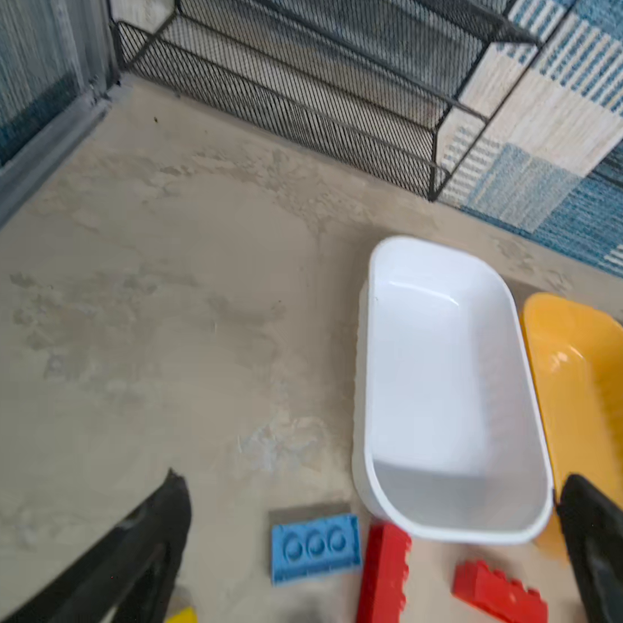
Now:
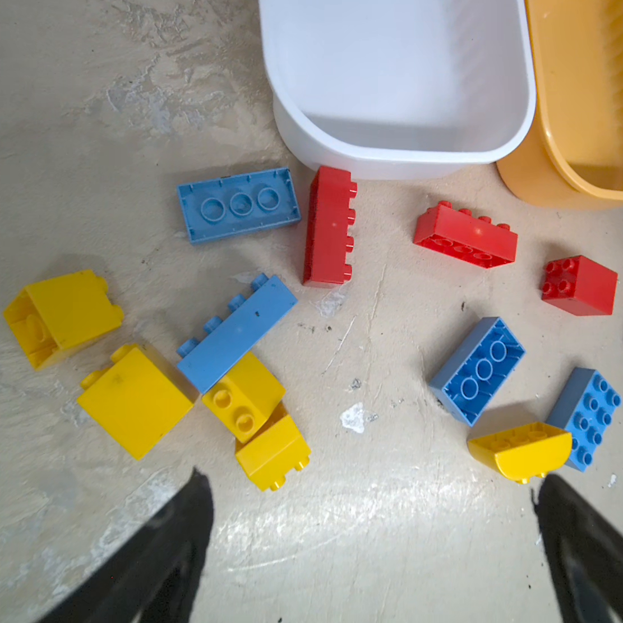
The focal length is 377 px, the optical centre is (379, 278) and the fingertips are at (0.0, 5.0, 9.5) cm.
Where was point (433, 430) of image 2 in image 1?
out of view
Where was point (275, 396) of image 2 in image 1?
out of view
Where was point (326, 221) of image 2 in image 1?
[385, 580]
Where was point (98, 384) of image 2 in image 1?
out of view
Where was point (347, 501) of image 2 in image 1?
out of view
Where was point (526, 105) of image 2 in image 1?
[546, 490]
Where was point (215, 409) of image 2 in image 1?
out of view
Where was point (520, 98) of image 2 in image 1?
[540, 480]
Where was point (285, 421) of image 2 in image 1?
out of view
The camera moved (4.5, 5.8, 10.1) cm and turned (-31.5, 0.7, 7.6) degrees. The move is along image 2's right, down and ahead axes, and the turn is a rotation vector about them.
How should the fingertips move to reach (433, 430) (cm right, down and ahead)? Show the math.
Match in image 1: out of view, so can't triangulate
Depth by eye ≈ 25.6 cm
Right of the camera ≈ 3.7 cm
Down from the camera ≈ 9.7 cm
Offset = (right, down, depth) - fingertips = (3.7, 9.7, 25.6) - (0.0, 5.0, 9.5) = (3.7, 4.7, 16.1) cm
Between the fingers? no
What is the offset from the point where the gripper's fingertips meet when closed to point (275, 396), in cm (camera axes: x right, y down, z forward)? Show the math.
Match in image 1: out of view, so can't triangulate
Depth by eye ≈ 20.9 cm
Right of the camera ≈ -5.8 cm
Down from the camera ≈ 6.1 cm
Offset = (right, down, depth) - fingertips = (-5.8, 6.1, 20.9) - (0.0, 5.0, 9.5) = (-5.8, 1.1, 11.4) cm
Between the fingers? no
